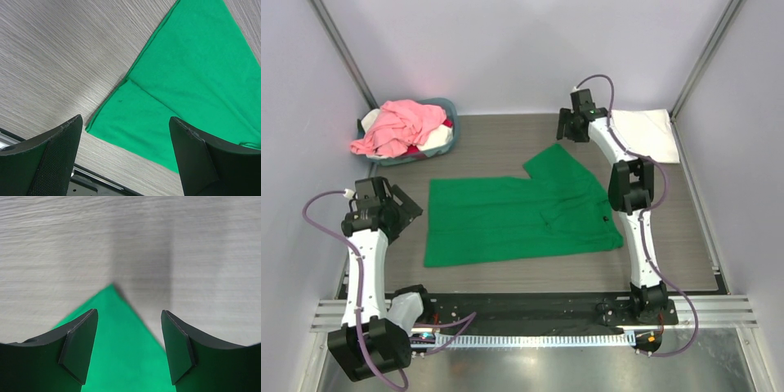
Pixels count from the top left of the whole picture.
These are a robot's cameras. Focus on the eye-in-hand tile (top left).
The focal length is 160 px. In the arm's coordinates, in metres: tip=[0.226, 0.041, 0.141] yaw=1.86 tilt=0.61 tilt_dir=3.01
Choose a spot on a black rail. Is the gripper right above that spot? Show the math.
Black rail: pixel (93, 184)
Going straight down, the gripper lands at: (106, 85)
Offset right in the image ≈ -0.036 m
Offset up in the image ≈ -0.207 m
Image right, in the arm's axes = (cos(yaw), sin(yaw)) = (cos(1.86), sin(1.86)) = (-0.285, 0.958)
Image up, in the arm's axes = (-sin(yaw), cos(yaw)) = (-0.958, -0.285)
Move = offset right · image right + offset up · image up = -0.036 · (-0.285, 0.958) + (-0.207) · (-0.958, -0.285) = (0.209, 0.025) m
Target = tip + move = (0.226, 0.041) + (0.209, 0.025) = (0.435, 0.066) m
Distance to move = √(0.209² + 0.025²) = 0.210 m
Lined up (within 0.02 m)? 0.210 ≥ 0.02, so no
